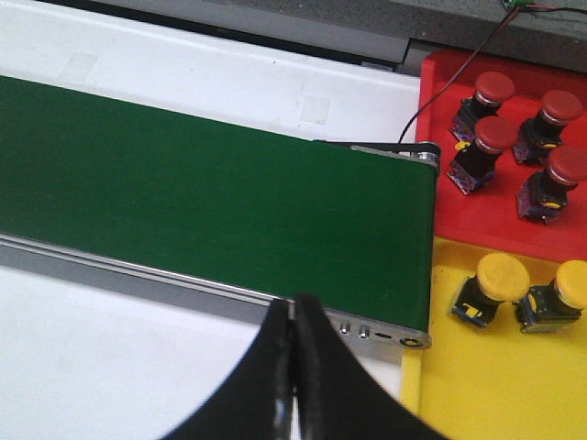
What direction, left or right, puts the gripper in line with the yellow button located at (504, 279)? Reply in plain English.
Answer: With respect to the fingers, the yellow button located at (504, 279) is located on the right.
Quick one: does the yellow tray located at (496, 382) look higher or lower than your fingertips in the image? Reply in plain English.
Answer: In the image, the yellow tray located at (496, 382) appears lower than the fingertips.
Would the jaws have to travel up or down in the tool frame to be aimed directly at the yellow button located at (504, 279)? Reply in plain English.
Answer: In the gripper's frame, pointing straight at the yellow button located at (504, 279) requires the gripper to move down.
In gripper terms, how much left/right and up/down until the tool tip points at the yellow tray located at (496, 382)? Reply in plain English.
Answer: Relative to where the gripper currently aims, the yellow tray located at (496, 382) lies 6.3 in right and 7.3 in down.
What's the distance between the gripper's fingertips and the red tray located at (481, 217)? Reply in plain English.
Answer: Distance from the fingertips to the red tray located at (481, 217): 14.9 in.
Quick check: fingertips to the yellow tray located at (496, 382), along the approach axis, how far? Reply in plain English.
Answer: The forward distance from the fingertips along the gripper's pointing direction to the yellow tray located at (496, 382) is 7.7 in.
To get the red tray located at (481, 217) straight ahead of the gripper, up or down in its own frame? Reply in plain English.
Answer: In the gripper frame, the vertical direction toward the red tray located at (481, 217) is down.
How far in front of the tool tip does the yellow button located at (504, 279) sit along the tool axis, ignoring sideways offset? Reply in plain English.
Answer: The approach-axis offset between the TCP and the yellow button located at (504, 279) is 7.6 in.
